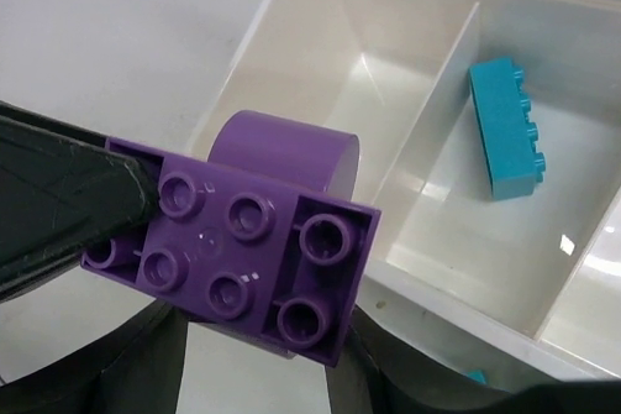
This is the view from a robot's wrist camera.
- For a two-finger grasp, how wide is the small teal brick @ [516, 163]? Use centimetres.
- 2.4 centimetres
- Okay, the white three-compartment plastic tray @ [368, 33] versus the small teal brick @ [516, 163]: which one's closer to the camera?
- the small teal brick
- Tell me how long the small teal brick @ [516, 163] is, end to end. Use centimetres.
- 6.8 centimetres
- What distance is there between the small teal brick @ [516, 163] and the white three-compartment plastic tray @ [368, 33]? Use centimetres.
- 12.7 centimetres
